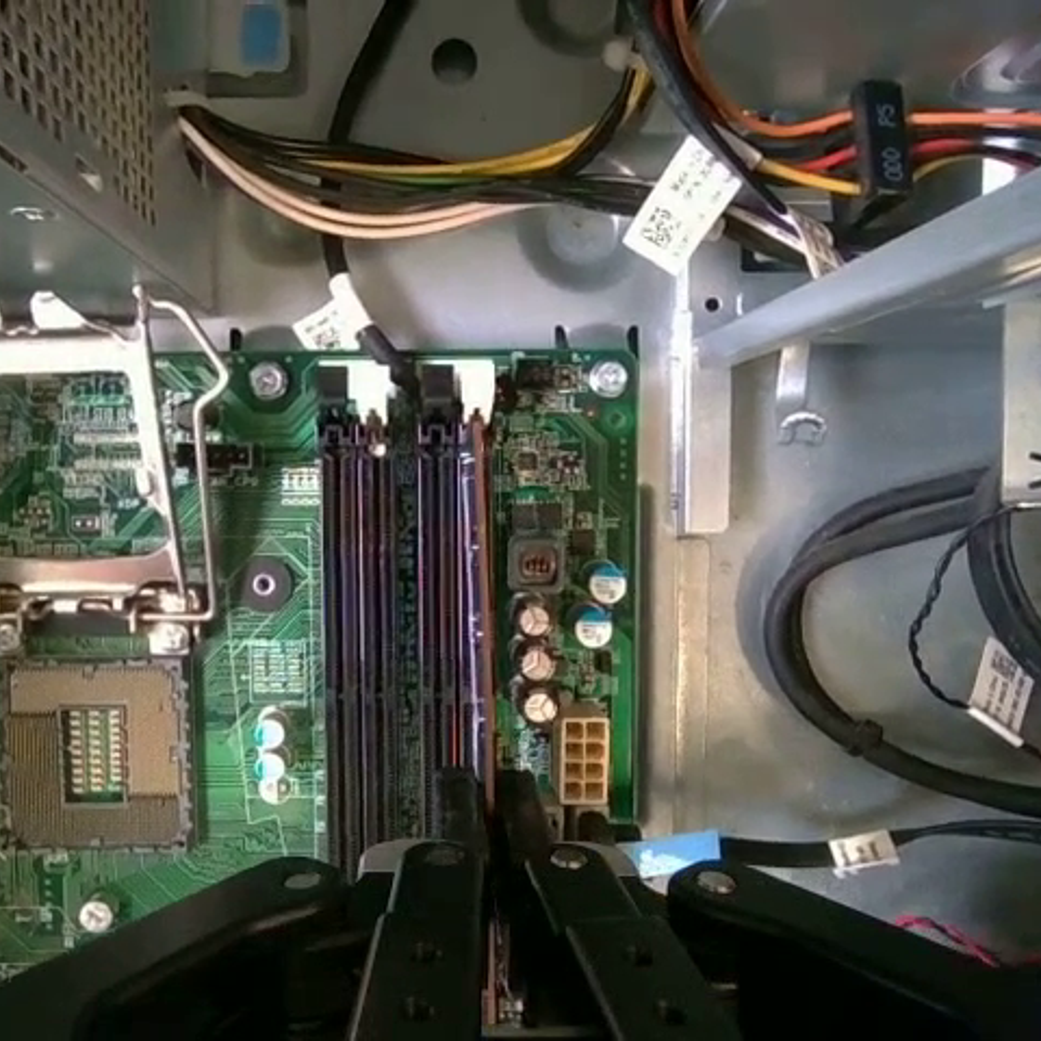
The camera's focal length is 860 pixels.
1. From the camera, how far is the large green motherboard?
18.5 centimetres
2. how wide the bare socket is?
4.0 centimetres
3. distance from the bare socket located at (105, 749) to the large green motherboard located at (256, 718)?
3.3 centimetres
